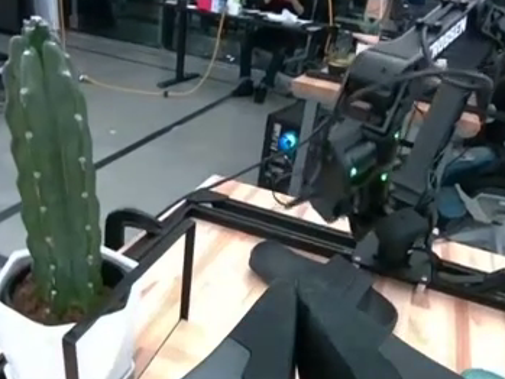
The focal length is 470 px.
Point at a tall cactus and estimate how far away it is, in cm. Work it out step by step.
Location: (44, 109)
Endpoints: (17, 173), (92, 161)
Apparent size = sqrt((92 - 17)**2 + (173 - 161)**2) = 76 px
True size ~ 6.0 cm
Depth = focal length * true size / apparent size = 470 * 6.0 / 76 = 37.1 cm
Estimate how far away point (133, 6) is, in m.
5.67
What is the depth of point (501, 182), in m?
2.13
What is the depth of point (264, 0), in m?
5.08
